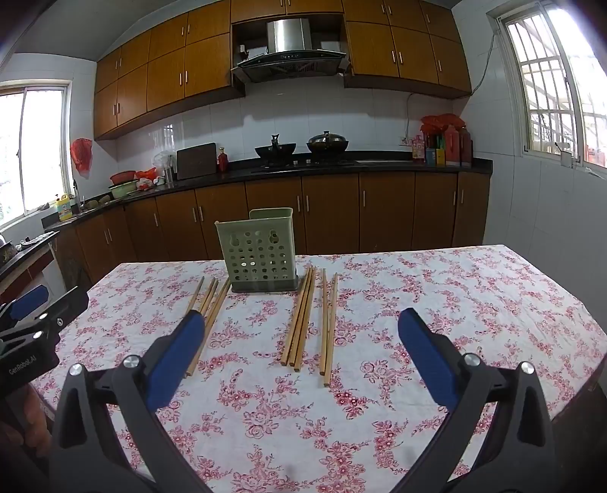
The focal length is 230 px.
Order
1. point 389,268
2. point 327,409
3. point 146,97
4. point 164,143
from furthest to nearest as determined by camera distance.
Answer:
point 164,143 > point 146,97 > point 389,268 > point 327,409

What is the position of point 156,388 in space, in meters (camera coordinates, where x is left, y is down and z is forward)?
(0.052, 0.051, 0.060)

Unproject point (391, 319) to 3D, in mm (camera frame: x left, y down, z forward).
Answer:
(-137, 111, 328)

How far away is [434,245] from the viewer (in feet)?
5.333

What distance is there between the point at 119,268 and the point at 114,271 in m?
0.021

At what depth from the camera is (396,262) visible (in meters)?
0.499

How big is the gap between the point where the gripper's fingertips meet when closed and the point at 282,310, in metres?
0.259

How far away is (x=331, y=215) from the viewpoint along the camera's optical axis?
155.9 cm

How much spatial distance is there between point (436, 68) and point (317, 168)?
139.6cm

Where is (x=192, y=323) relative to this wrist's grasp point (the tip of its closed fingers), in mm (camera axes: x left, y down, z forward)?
(53, -1, -32)

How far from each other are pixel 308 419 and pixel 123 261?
78.58 inches

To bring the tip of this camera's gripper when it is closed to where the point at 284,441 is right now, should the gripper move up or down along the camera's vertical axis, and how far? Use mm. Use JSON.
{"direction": "down", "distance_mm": 155}

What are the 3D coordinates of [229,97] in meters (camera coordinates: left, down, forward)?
(0.639, -1.312, 1.662)

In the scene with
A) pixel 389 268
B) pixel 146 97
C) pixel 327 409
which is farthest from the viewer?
pixel 146 97

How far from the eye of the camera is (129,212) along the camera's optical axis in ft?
5.090

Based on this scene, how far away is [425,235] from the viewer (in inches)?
62.73

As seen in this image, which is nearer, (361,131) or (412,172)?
(412,172)

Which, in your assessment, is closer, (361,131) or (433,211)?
(433,211)

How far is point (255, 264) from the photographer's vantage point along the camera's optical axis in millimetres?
411

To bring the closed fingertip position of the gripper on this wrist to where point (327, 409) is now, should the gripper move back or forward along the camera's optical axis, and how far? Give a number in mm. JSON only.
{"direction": "forward", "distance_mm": 76}

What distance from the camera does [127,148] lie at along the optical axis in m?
1.869

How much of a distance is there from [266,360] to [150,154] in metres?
2.505

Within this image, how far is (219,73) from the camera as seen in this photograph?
132.3cm

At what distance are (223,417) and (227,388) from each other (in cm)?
4.1

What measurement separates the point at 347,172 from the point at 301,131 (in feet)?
2.355

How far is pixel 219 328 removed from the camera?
336mm
